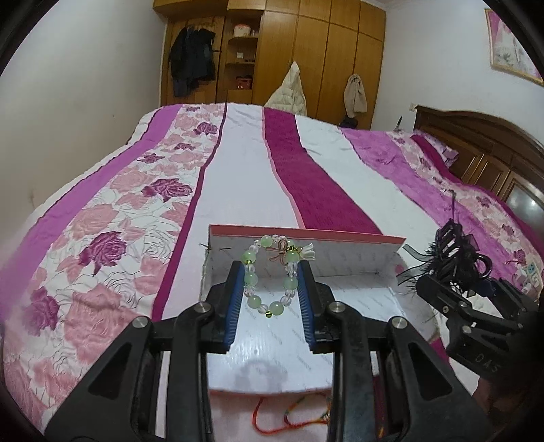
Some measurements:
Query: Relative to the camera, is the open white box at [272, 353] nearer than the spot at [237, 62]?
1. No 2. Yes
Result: 2. Yes
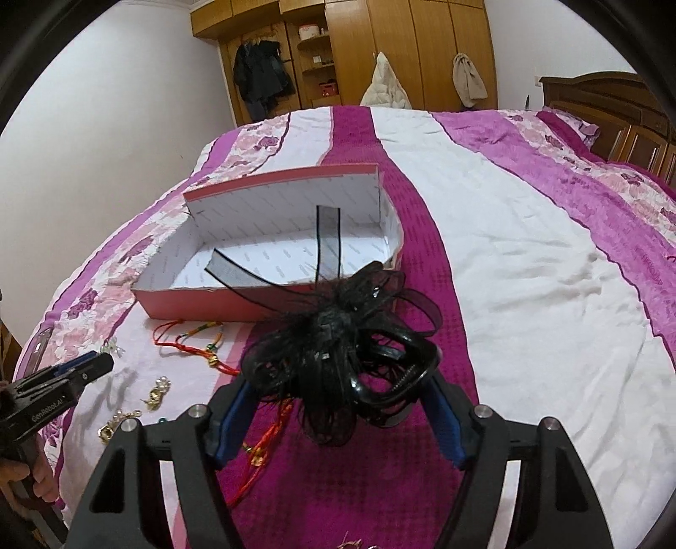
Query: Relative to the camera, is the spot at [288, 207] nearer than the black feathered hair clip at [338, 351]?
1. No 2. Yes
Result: 1. No
